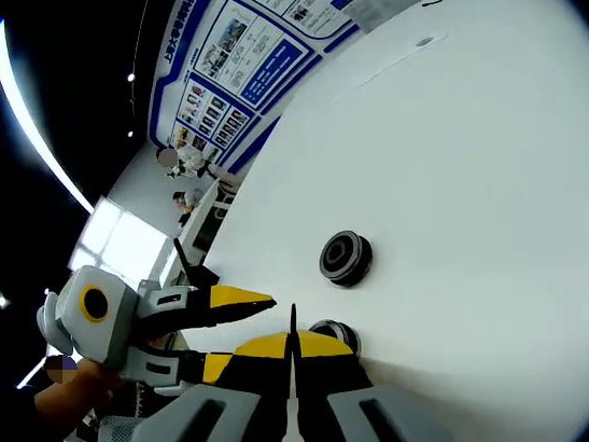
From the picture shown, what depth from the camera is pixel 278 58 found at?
1.923m

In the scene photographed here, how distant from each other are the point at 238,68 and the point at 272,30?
2.163 feet

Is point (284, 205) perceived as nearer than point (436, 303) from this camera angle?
No

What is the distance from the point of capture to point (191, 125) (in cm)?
317.5

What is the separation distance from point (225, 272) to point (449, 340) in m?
0.415

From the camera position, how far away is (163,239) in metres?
3.721

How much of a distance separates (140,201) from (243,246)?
430.1 cm

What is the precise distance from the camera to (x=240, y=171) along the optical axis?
12.985 feet

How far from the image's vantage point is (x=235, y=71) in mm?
2170

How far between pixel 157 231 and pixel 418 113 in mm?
4415

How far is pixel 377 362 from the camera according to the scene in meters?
0.115

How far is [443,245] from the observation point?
0.123 metres

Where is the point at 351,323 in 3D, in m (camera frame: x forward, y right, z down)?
(0.149, 0.041, 0.074)

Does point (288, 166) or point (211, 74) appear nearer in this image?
point (288, 166)

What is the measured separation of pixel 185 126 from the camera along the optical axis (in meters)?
3.237

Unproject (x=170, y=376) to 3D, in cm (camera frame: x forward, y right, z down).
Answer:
(10.6, -8.0, 10.1)

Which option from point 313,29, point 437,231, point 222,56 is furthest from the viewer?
point 222,56

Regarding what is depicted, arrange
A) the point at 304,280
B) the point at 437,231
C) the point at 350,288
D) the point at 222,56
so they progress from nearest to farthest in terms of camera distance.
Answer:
the point at 437,231
the point at 350,288
the point at 304,280
the point at 222,56

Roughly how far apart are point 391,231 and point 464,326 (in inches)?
3.73

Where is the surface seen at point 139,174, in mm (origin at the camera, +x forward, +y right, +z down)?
(3691, -3067, -945)

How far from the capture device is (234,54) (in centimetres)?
195.5

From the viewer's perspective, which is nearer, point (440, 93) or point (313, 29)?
point (440, 93)

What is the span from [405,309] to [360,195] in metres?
0.128
